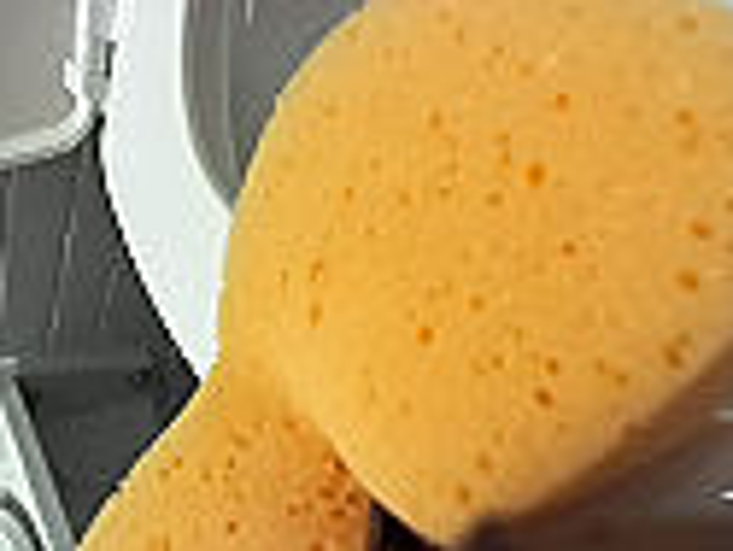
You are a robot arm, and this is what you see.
Between point 161,354 and point 90,337, the one that lies farther from the camera is point 161,354.
Between point 143,401 and point 90,319, the one that lies farther from the camera is point 143,401.
In this image, the depth of point 108,337 is roughly 90 centimeters.
From where the picture was taken, point 90,442 is about 91 centimeters away.
Along the camera's viewing axis, point 108,436 is 93 centimeters out.
A straight line from point 143,401 to point 108,436 would be 10 centimeters long.
Straight-line distance, point 90,319 to point 108,337: 6 centimeters.
